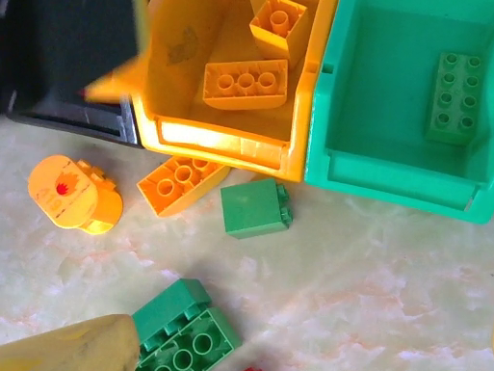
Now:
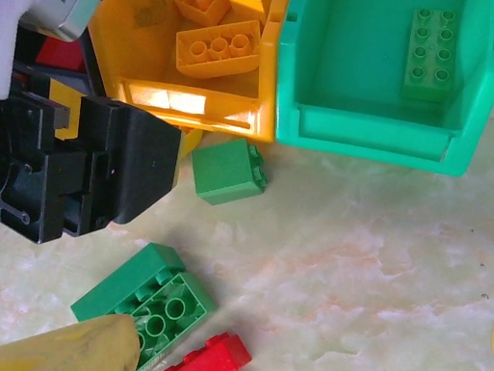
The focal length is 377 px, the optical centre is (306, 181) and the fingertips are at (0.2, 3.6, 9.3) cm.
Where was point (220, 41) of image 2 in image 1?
[247, 77]
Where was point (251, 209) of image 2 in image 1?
[276, 245]
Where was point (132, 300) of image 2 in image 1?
[161, 334]
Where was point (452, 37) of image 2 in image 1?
[477, 83]
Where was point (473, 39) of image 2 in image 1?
out of view
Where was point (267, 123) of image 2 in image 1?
[297, 166]
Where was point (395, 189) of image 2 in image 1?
[417, 231]
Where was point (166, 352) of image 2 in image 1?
out of view
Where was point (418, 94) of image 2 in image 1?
[442, 138]
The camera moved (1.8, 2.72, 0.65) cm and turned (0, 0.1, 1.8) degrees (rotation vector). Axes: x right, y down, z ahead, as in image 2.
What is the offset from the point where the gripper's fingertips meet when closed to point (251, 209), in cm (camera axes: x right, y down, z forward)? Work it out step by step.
Match in image 1: (276, 245)
Lens distortion: small
With the camera's turn undone = (276, 245) rotated by (0, -0.1, -1.8) degrees = (277, 246)
Parallax in y = 246 − 209 = 37 px
Pixels from centre = 246 − 181 = 65 px
Depth = (focal length × move down − pixels from centre × move ahead) ÷ parallax = (377 × 2.72 − 65 × 0.65) ÷ 37 = (1025.44 − 42.25) ÷ 37 = 983.19 ÷ 37 = 26.6 cm
Right of the camera = (x − centre x) × depth ÷ focal length = (251 − 306) × 26.6 ÷ 377 = -3.9 cm
Down from the camera = (y − centre y) × depth ÷ focal length = (209 − 181) × 26.6 ÷ 377 = 2.0 cm
From the fingertips = (right, down, depth) − fingertips = (-3.9, 2.0, 26.6) − (0.2, 3.6, 9.3) = (-4.1, -1.6, 17.3) cm
Between the fingers? no
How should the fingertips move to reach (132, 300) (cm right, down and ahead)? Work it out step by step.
Match in image 1: (161, 334)
Lens distortion: small
With the camera's turn undone = (161, 334) rotated by (0, -0.1, -1.8) degrees = (165, 339)
Parallax in y = 339 − 300 = 39 px
Pixels from centre = 339 − 181 = 158 px
Depth = (focal length × move down − pixels from centre × move ahead) ÷ parallax = (377 × 2.72 − 158 × 0.65) ÷ 39 = (1025.44 − 102.7) ÷ 39 = 922.74 ÷ 39 = 23.7 cm
Right of the camera = (x − centre x) × depth ÷ focal length = (132 − 306) × 23.7 ÷ 377 = -10.9 cm
Down from the camera = (y − centre y) × depth ÷ focal length = (300 − 181) × 23.7 ÷ 377 = 7.5 cm
From the fingertips = (right, down, depth) − fingertips = (-10.9, 7.5, 23.7) − (0.2, 3.6, 9.3) = (-11.1, 3.9, 14.4) cm
Between the fingers? no
